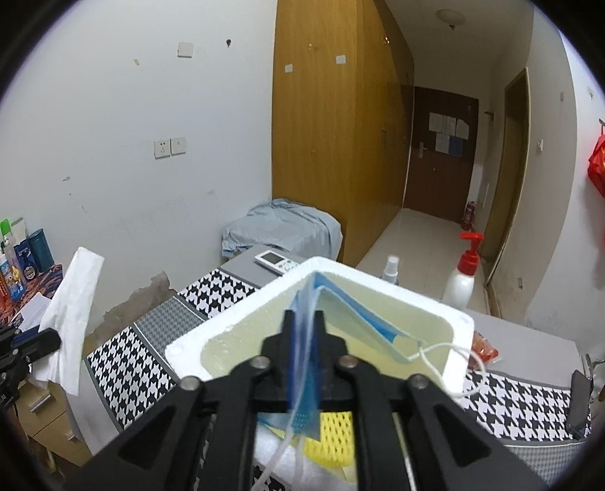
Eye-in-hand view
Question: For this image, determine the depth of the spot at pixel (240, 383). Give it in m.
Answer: 0.067 m.

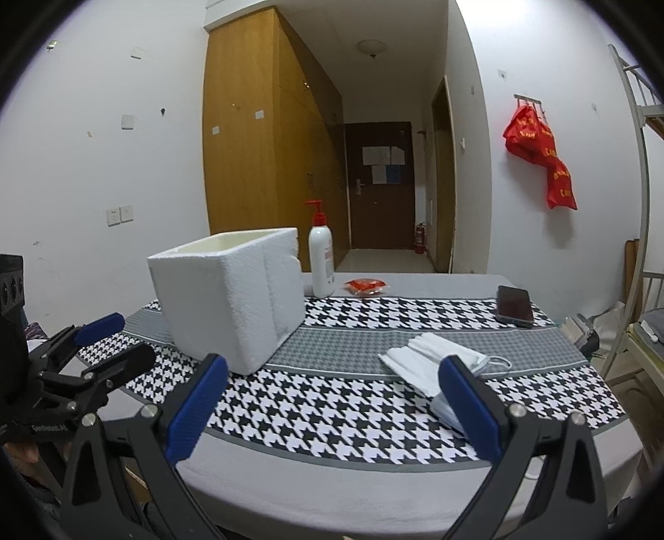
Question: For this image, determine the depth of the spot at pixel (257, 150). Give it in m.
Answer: 1.437 m.

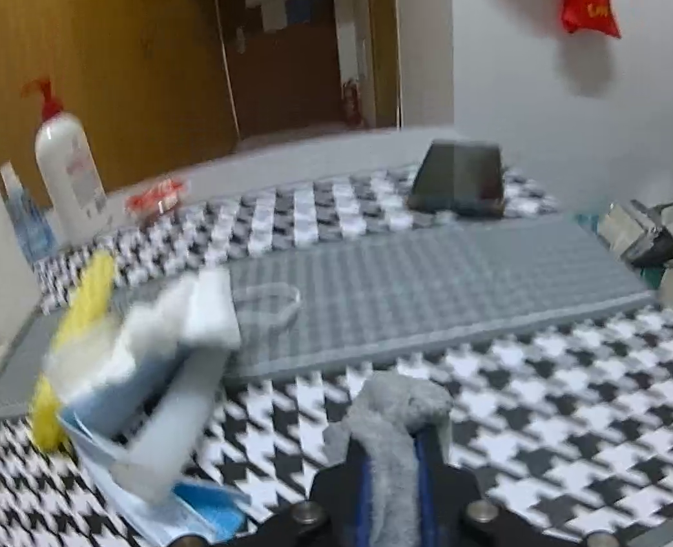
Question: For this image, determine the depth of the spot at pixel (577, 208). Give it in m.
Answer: 1.416 m.

